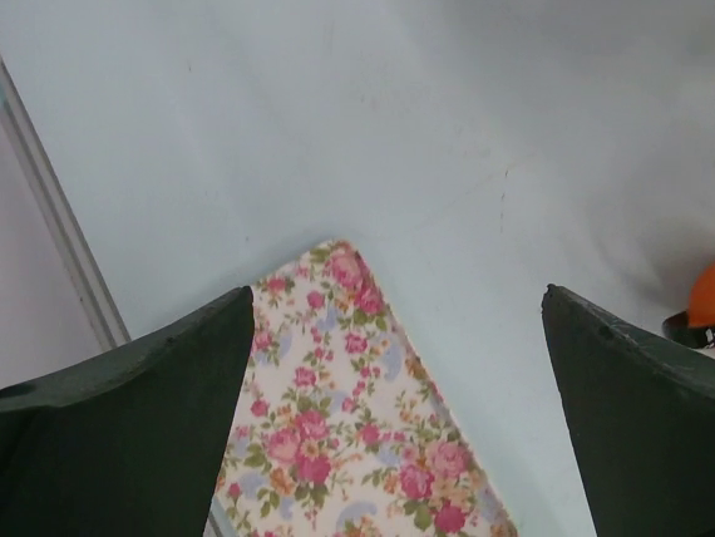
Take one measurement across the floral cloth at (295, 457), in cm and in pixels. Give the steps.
Real size ≈ 21.4 cm
Edge pixels: (220, 500), (431, 381)
Apparent size = √((431 - 220)² + (500 - 381)²) = 242 px
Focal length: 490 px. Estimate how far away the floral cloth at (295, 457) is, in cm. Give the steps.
Depth = focal length · real size / apparent size = 490 · 21.4 / 242 = 43.3 cm
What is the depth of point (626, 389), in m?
0.094
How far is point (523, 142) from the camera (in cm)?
39.9
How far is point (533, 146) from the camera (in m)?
0.398
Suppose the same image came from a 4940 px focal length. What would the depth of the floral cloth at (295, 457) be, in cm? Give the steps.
Depth = focal length · real size / apparent size = 4940 · 21.4 / 242 = 436.8 cm
